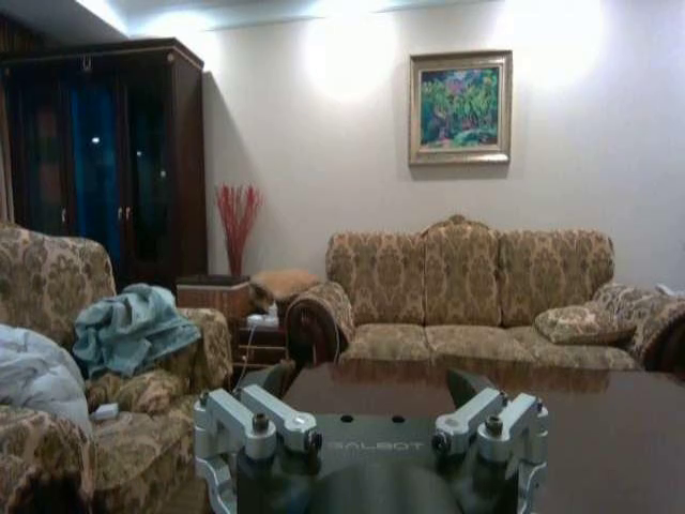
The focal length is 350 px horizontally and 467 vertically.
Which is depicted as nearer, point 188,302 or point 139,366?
point 139,366

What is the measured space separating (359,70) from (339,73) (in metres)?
0.169

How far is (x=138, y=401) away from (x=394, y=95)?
2478 mm

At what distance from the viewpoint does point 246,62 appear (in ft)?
10.279

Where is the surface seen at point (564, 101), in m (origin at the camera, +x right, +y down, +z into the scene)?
(1.738, -0.949, 2.759)

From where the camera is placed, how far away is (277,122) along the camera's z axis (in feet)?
10.210

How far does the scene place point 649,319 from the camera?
191.2 cm

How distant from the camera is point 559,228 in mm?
2807

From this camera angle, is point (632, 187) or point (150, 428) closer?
point (150, 428)

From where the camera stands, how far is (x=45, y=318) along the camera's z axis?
1.528m

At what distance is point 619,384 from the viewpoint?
1434 millimetres

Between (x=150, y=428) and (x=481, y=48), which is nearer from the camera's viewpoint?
(x=150, y=428)

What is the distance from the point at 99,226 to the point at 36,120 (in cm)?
89.4

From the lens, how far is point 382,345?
84.29 inches

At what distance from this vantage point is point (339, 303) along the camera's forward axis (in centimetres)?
241.7

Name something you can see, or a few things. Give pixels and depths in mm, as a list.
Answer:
- tabletop (558, 412): 1216 mm

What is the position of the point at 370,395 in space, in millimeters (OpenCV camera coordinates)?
(92, 398, 1355)

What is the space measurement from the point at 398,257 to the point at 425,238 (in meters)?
0.243
